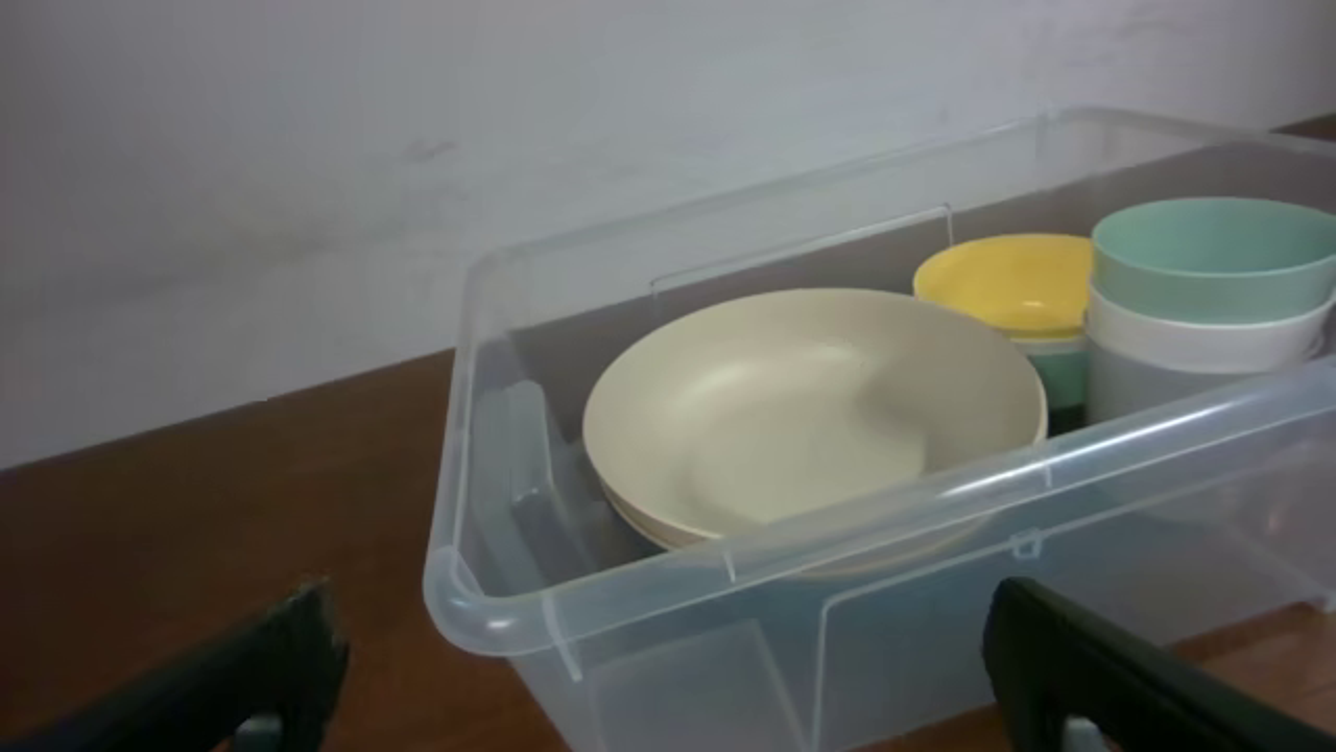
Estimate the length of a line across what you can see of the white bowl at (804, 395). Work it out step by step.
True size: about 20.4 cm
Edges: (592, 458), (1004, 336)
Size in the image = sqrt((1004 - 592)^2 + (458 - 336)^2) = 430 px
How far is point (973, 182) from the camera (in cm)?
41.5
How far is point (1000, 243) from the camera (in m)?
0.421
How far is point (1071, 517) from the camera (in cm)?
18.7
